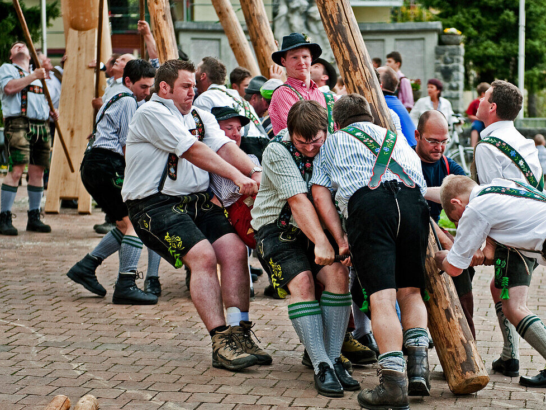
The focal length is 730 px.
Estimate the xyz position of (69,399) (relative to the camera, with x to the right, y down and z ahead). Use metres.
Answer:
(-1.09, 1.04, 3.90)

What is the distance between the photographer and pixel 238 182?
470cm

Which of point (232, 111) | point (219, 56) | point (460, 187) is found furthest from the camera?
point (219, 56)

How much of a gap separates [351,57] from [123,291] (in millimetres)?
2755

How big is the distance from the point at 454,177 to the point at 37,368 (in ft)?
9.02

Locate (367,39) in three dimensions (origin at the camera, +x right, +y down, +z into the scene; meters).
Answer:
(2.40, -4.19, 18.58)

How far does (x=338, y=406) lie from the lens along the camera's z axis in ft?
12.9

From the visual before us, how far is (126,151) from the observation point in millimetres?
5066

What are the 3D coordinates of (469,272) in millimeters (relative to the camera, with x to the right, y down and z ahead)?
(1297, 443, 4833)

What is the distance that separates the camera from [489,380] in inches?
173

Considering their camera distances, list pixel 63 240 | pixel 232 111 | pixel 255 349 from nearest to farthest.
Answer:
pixel 255 349 → pixel 232 111 → pixel 63 240

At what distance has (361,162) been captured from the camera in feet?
13.2

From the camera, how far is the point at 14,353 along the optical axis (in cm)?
478

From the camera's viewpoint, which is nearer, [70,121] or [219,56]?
[70,121]

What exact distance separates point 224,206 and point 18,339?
5.60ft

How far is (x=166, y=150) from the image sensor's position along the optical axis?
15.9 ft

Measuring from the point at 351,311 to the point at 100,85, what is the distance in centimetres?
621

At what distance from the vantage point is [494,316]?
6.03 m

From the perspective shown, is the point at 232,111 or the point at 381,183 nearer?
the point at 381,183

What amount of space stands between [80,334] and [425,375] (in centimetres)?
256

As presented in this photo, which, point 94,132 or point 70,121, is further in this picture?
point 70,121

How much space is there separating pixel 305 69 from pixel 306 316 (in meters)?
2.20

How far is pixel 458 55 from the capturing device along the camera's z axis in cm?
1810
